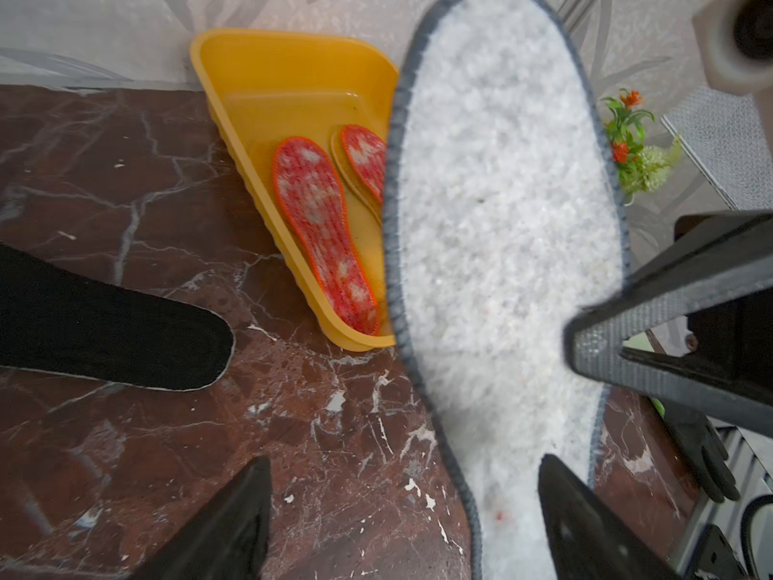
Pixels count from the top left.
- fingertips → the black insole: 0.30 m
